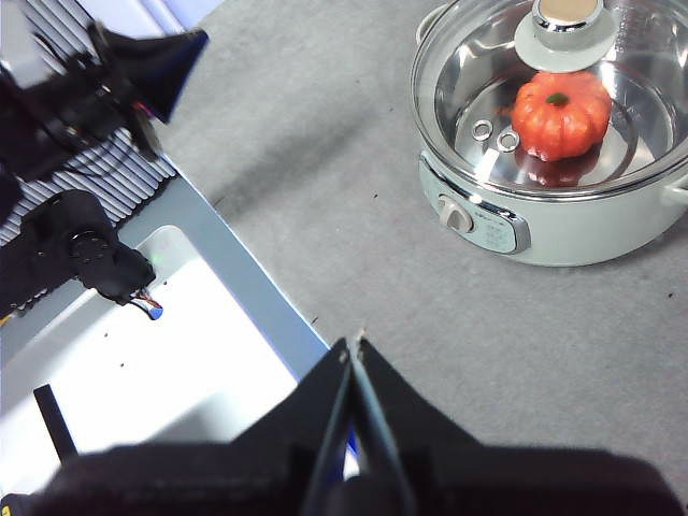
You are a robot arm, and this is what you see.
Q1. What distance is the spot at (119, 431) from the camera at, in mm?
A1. ~515 millimeters

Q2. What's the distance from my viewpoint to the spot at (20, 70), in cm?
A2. ~35.9 centimeters

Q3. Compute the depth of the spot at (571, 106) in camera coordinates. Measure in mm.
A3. ~402 millimeters

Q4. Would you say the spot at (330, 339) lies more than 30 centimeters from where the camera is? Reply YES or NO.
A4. YES

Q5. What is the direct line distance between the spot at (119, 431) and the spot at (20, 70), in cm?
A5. ~35.9 centimeters

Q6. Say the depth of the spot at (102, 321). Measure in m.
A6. ~0.584 meters

